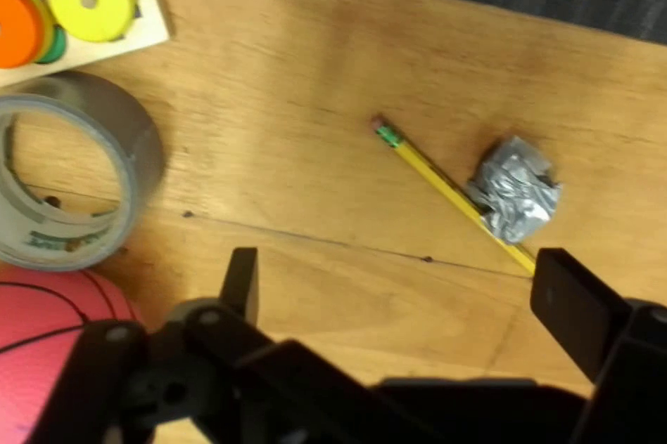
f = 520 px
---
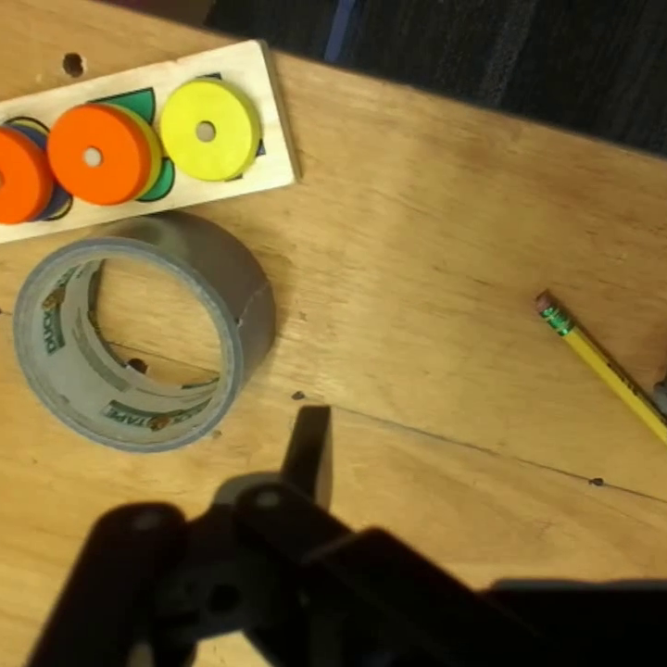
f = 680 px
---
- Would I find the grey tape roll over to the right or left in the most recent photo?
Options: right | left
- left
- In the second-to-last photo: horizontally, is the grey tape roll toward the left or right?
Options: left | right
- left
